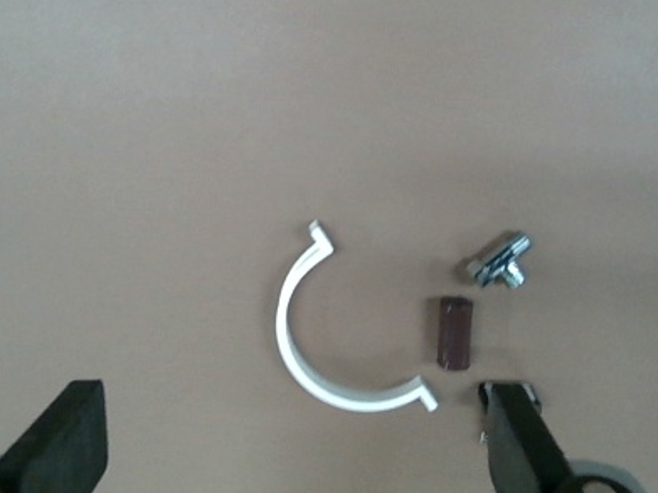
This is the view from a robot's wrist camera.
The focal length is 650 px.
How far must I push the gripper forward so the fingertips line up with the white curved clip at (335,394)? 404 mm more.
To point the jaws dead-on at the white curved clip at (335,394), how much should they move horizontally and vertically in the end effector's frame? Go 7 mm right and 171 mm down.
